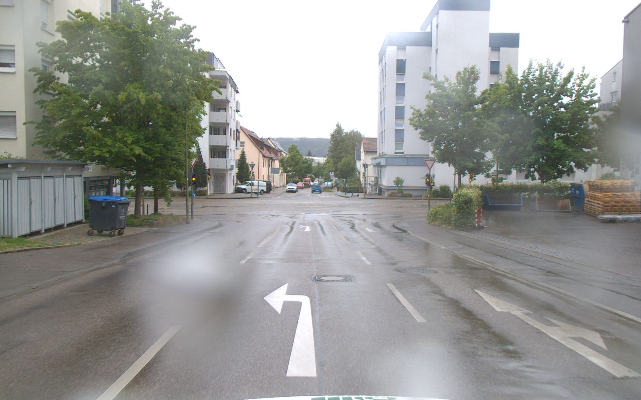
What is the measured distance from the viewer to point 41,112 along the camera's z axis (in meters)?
24.8

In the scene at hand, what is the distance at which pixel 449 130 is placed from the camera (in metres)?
32.0

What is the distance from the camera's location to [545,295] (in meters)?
8.93

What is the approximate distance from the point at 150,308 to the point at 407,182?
62767mm

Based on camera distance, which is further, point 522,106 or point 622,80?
point 522,106

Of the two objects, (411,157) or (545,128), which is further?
(411,157)

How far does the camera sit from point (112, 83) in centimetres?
2407

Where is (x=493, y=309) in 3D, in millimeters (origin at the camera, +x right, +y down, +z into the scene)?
(2372, 1516, 7599)

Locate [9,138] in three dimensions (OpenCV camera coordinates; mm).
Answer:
(-13757, -2400, 23431)

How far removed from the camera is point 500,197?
1358 inches

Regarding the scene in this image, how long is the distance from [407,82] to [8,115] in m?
51.6

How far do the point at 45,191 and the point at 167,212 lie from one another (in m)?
12.1

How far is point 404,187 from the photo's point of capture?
68723mm

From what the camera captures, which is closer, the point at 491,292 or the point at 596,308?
the point at 596,308

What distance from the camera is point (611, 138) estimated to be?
37526 millimetres

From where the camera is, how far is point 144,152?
21.9m

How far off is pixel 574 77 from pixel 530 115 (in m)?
3.76

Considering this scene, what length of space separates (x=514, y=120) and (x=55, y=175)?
30.2 metres

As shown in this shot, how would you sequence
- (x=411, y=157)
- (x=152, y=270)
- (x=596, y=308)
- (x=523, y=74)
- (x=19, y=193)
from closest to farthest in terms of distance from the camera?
1. (x=596, y=308)
2. (x=152, y=270)
3. (x=19, y=193)
4. (x=523, y=74)
5. (x=411, y=157)

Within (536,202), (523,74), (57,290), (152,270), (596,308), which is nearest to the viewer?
(596,308)

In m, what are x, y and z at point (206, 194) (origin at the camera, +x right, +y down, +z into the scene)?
(-14.46, -0.30, 65.37)

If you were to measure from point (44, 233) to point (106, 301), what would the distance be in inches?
459

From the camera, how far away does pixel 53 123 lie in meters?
26.1
